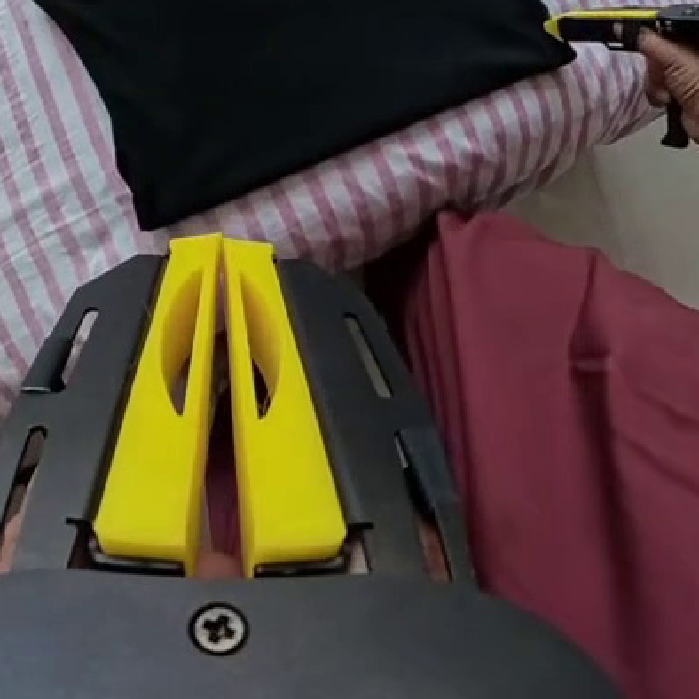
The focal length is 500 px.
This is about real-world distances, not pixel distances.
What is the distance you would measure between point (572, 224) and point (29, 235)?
1.20 meters

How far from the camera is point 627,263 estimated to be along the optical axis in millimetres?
1258

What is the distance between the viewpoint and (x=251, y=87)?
0.40 meters

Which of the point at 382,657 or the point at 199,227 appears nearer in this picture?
the point at 382,657

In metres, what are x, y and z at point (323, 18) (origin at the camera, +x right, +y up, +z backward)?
(-0.009, 0.308, -0.407)

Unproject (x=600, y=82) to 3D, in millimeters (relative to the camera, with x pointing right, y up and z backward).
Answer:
(309, 281, -501)

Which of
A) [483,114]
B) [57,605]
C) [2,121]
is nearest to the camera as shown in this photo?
[57,605]

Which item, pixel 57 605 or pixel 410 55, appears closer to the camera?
pixel 57 605

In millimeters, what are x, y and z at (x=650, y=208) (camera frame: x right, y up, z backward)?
(852, 332, -1255)

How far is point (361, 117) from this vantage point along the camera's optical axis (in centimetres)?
42.4

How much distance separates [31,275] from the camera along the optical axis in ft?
1.30

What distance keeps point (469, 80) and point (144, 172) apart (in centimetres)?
32.6

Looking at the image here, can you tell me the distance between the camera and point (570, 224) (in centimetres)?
119.3

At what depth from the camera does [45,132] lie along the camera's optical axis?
375 millimetres

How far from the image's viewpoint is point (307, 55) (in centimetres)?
40.8

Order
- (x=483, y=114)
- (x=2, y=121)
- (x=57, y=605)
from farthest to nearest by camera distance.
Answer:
(x=483, y=114) → (x=2, y=121) → (x=57, y=605)

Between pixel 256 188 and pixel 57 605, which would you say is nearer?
pixel 57 605

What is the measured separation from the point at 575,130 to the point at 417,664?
60.0cm

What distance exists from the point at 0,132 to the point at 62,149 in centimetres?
7.2

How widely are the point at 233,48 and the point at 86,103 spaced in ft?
0.50

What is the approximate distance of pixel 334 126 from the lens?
42.0 centimetres

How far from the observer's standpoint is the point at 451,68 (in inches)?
17.28

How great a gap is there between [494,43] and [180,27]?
1.042 feet
